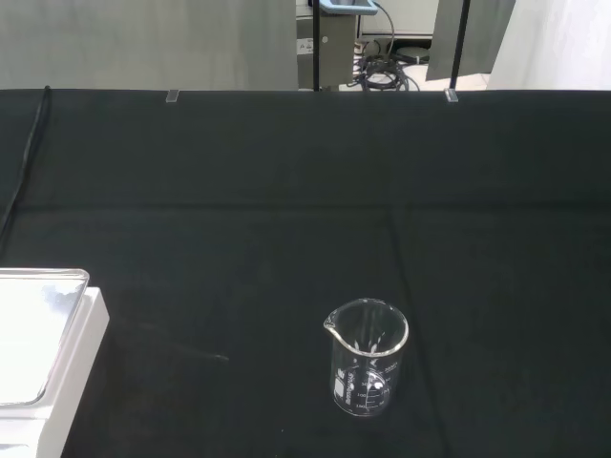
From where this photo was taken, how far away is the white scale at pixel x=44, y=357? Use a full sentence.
The distance between the lens and the white scale at pixel x=44, y=357 is 53.6 cm.
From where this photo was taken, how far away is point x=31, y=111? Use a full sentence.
The distance between the lens and point x=31, y=111 is 98.6 cm.
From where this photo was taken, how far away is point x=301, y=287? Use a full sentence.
The distance between the lens and point x=301, y=287 is 69.0 cm.
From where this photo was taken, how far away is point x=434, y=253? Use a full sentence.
The distance between the lens and point x=434, y=253 is 74.3 cm.
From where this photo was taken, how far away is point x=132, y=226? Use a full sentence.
The distance between the lens and point x=132, y=226 is 76.9 cm.
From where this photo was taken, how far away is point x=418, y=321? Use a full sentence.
The distance between the lens and point x=418, y=321 is 65.6 cm.
